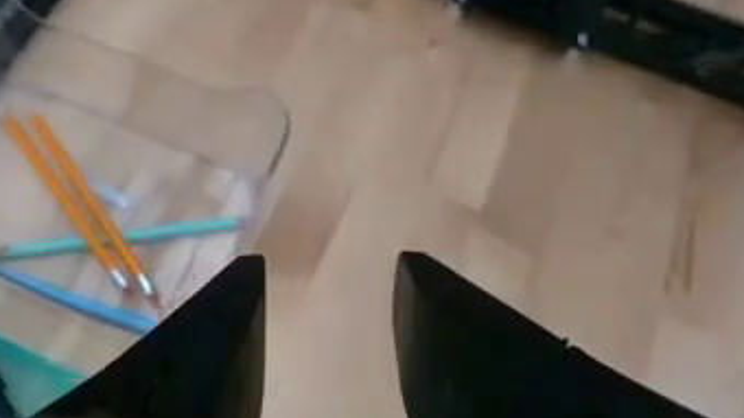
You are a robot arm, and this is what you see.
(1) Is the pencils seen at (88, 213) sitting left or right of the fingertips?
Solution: left
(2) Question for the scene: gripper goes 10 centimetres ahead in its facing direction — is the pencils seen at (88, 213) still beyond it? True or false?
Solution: true
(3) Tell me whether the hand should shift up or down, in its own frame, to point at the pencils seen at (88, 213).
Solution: down
